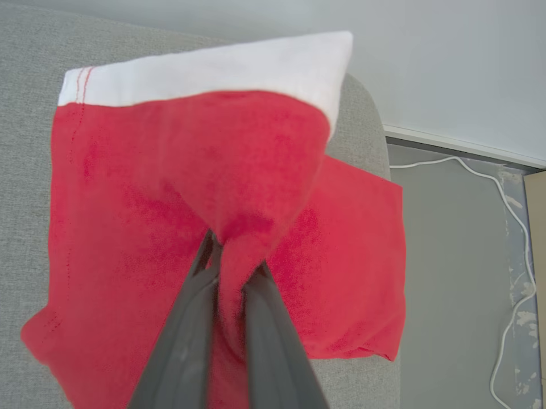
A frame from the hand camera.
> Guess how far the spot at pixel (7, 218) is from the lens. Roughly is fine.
18 cm.
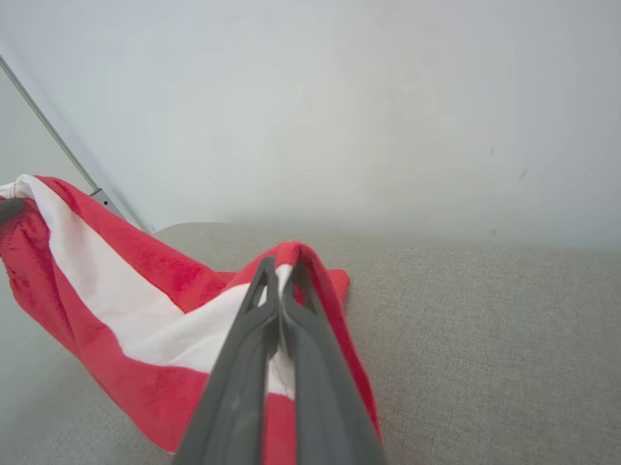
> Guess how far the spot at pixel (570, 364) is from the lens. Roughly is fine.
20 cm.
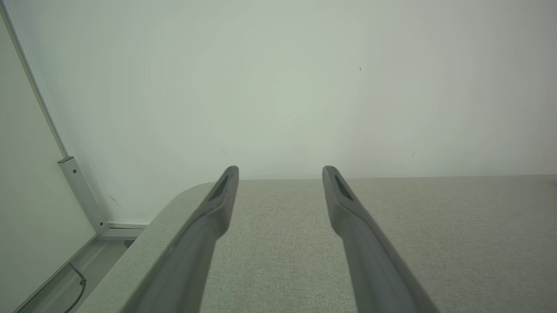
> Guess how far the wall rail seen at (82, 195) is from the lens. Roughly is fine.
66 cm.
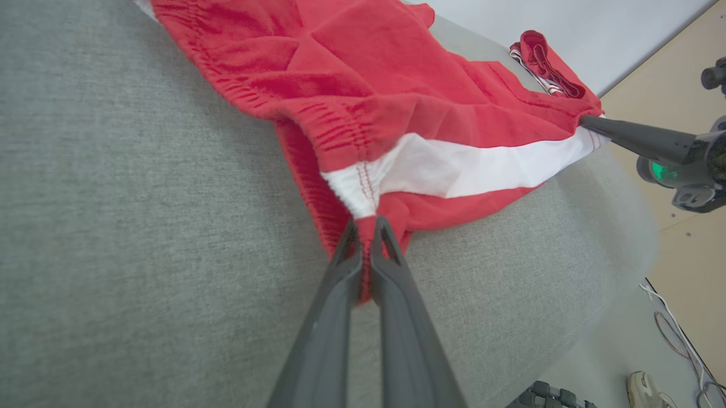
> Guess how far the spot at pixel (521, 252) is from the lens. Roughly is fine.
19 cm.
